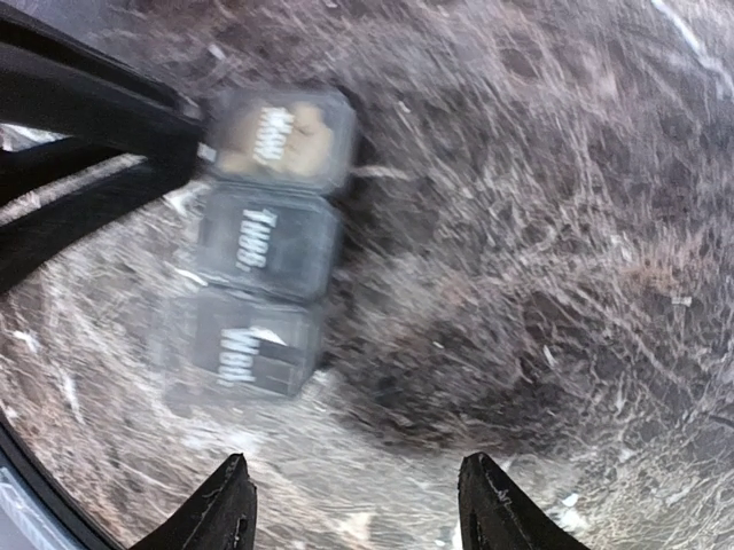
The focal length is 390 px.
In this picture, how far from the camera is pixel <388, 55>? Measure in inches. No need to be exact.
4 inches
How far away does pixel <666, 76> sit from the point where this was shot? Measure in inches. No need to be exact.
4 inches
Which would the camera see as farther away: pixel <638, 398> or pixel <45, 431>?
pixel <45, 431>
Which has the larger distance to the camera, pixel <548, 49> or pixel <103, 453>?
pixel <103, 453>
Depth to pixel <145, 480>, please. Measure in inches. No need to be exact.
6 inches
